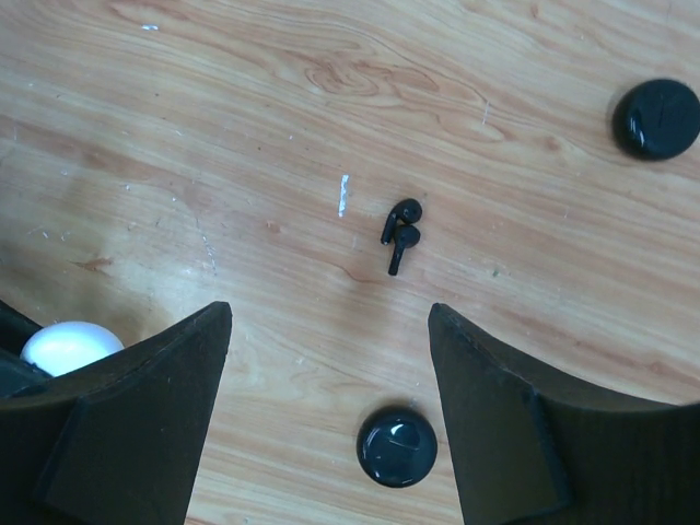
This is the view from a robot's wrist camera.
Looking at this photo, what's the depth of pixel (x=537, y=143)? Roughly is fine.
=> 27cm
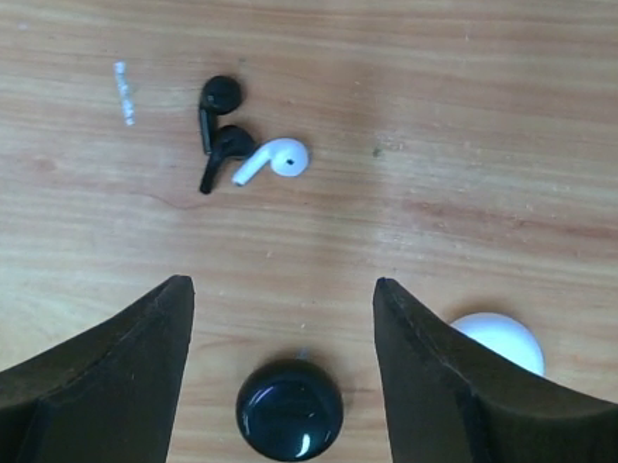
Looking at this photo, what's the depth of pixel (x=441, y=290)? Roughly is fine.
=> 25cm
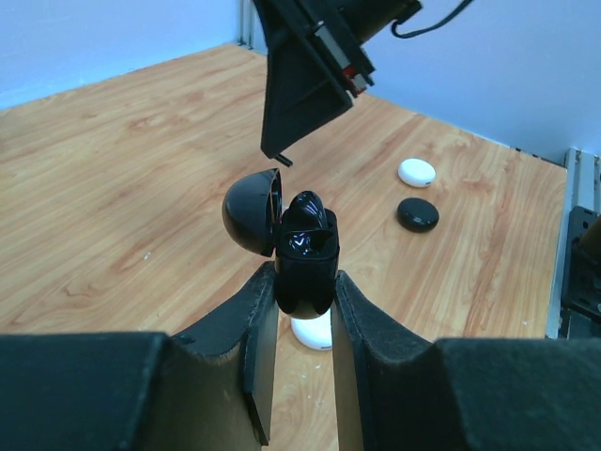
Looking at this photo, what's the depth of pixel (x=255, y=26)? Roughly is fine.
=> 85cm
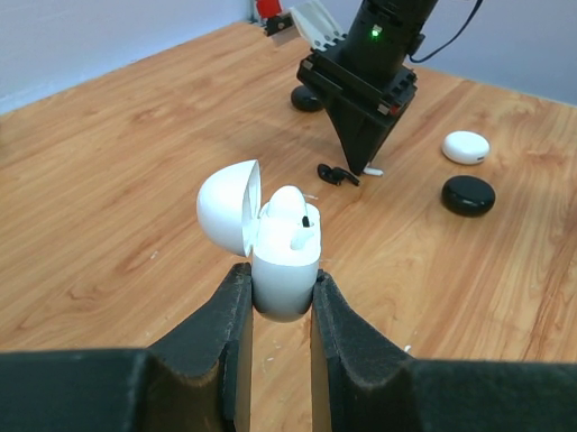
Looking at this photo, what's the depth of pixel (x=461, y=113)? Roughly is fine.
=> 57cm
